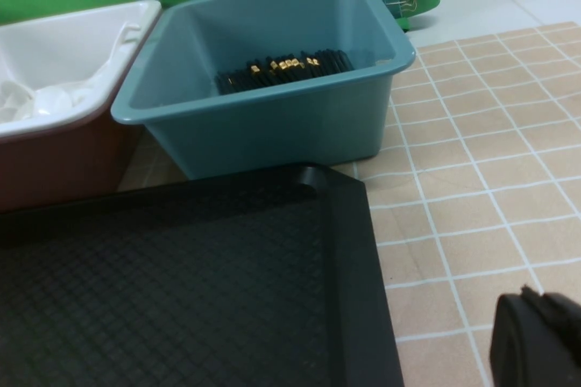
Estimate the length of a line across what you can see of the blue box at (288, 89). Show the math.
Physical span ≈ 21.7 cm
Endpoints: (122, 89), (390, 89)
Apparent span = 390 - 122 = 268 px
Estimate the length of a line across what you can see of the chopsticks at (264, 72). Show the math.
Physical span ≈ 17.0 cm
Endpoints: (215, 81), (348, 57)
Apparent span = sqrt((348 - 215)^2 + (81 - 57)^2) = 135 px
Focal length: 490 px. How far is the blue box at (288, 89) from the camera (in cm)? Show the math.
Distance from the camera = focal length * physical span / apparent span = 490 * 21.7 / 268 = 39.7 cm
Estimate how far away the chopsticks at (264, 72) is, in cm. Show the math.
Distance from the camera = focal length * physical span / apparent span = 490 * 17.0 / 135 = 61.7 cm
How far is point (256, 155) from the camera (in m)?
0.411
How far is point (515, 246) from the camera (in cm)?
33.2
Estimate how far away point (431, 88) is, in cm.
54.1
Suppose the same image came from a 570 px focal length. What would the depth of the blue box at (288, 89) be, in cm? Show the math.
Distance from the camera = focal length * physical span / apparent span = 570 * 21.7 / 268 = 46.2 cm
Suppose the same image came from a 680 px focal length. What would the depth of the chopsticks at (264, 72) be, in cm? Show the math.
Distance from the camera = focal length * physical span / apparent span = 680 * 17.0 / 135 = 85.6 cm
